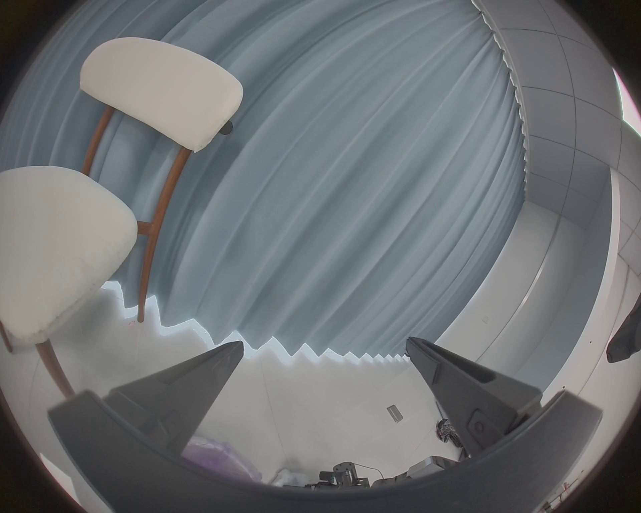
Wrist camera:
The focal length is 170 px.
### If I drew a straight line from the spot at pixel (434, 293) to the spot at pixel (400, 111), how long would it be?
(A) 73.5 cm
(B) 114.6 cm
(C) 47.1 cm
(D) 178.7 cm
(B)

### If I drew a straight line from the spot at pixel (268, 226) to the spot at pixel (465, 270), how long would it be?
(A) 271.1 cm
(B) 154.7 cm
(B)

### If I drew a straight line from the spot at pixel (301, 203) to the spot at pixel (248, 273), how long would it be?
(A) 26.3 cm
(B) 46.3 cm
(C) 81.4 cm
(A)

### What depth would a depth sensor at the camera report for the spot at pixel (301, 203)?
(A) 75.9 cm
(B) 46.5 cm
(B)

